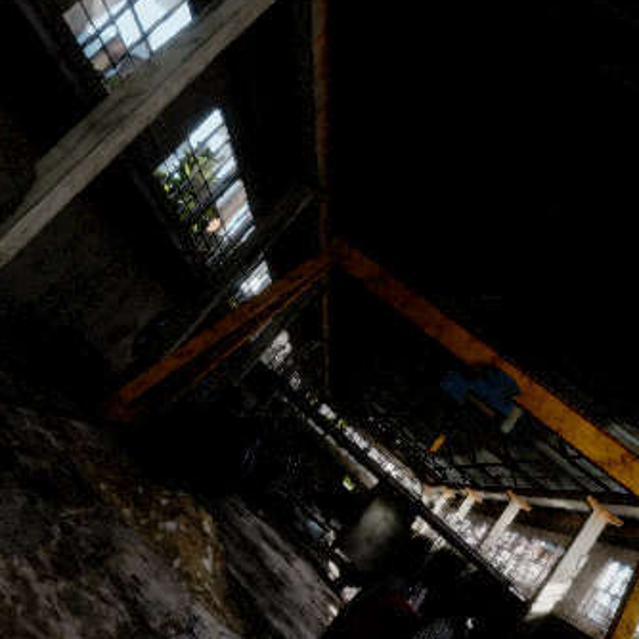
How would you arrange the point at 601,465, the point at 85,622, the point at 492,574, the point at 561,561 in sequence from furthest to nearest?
the point at 492,574
the point at 561,561
the point at 601,465
the point at 85,622

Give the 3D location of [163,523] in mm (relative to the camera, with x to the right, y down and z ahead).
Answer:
(-2469, 3047, 9902)

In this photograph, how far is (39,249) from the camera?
42.5 feet

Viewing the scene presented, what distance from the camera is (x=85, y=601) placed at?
6327mm

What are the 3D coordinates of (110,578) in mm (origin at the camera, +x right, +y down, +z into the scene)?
(-2408, 2845, 7270)

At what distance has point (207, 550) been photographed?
1011 centimetres

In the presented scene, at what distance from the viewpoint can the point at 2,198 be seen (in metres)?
10.9

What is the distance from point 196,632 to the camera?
7988mm

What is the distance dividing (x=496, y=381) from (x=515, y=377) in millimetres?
509

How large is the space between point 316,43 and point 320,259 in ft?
18.8

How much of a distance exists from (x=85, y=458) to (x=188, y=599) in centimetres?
290

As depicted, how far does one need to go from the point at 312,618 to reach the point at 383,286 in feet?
24.6

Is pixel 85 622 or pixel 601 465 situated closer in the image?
pixel 85 622

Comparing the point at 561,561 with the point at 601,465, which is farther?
the point at 561,561

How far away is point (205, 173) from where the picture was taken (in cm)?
3256

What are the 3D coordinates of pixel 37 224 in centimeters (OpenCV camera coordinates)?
(-368, -124, 751)

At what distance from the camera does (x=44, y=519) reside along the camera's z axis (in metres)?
7.06

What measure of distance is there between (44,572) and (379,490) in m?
8.29

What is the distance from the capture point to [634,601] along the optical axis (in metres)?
14.2

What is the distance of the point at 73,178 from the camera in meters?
7.46

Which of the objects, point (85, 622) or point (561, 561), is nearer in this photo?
point (85, 622)

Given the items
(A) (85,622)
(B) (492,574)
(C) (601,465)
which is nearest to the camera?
(A) (85,622)

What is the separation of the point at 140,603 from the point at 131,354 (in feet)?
49.4
